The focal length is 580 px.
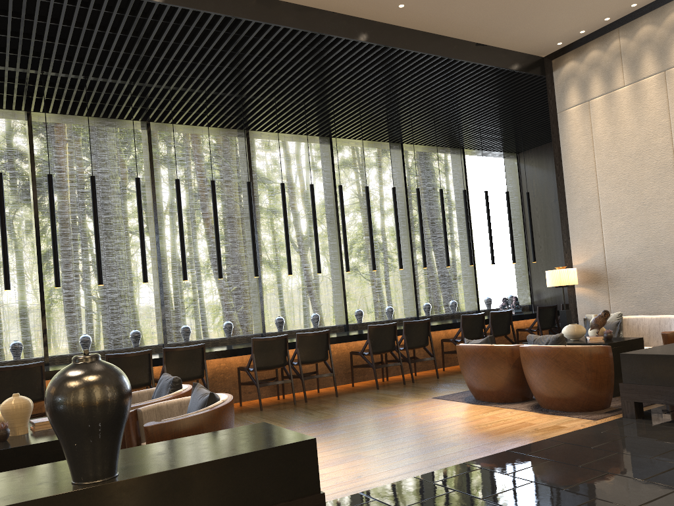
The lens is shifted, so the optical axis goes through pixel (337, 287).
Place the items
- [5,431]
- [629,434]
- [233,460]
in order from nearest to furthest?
[233,460], [5,431], [629,434]

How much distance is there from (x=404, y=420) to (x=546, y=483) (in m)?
2.20

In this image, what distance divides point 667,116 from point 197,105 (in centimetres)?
576

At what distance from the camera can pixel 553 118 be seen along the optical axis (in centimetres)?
775

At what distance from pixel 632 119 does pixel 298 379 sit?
17.1ft

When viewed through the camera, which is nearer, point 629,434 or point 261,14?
point 629,434

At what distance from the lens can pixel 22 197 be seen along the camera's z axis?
7421 millimetres

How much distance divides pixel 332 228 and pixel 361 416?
4729 mm

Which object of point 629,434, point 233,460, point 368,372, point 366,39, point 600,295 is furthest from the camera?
point 368,372

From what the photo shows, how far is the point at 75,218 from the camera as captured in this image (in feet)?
64.8

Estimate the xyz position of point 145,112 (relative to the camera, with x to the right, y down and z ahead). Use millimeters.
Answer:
(-2577, -2359, 7852)

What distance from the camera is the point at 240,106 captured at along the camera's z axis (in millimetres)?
7944

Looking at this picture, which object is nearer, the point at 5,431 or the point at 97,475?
the point at 97,475

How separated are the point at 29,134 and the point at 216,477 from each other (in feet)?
22.1

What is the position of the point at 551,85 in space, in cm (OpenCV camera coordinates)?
(285, -268, 776)

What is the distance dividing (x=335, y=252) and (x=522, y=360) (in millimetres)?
4921

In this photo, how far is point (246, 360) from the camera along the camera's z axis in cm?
746

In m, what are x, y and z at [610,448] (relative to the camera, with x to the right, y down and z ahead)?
(1.81, 1.06, 3.85)

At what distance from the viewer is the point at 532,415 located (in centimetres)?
509

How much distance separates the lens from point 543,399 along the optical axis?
5229mm

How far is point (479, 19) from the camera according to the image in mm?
6583

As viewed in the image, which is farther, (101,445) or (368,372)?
(368,372)

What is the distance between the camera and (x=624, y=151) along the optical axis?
6933 mm
